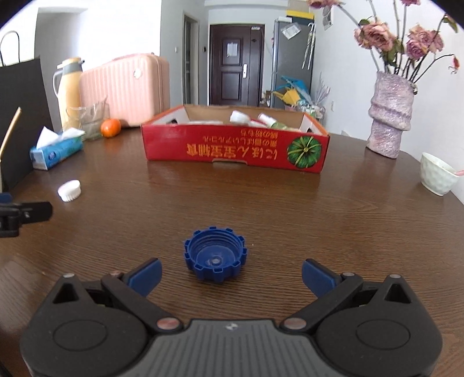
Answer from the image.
far object the blue ridged bottle cap vs the red cardboard box = red cardboard box
the blue ridged bottle cap aperture needed (m) = 0.052
straight-line distance the vase @ column 390, row 110 to the blue ridged bottle cap @ column 215, row 254 (m) = 0.570
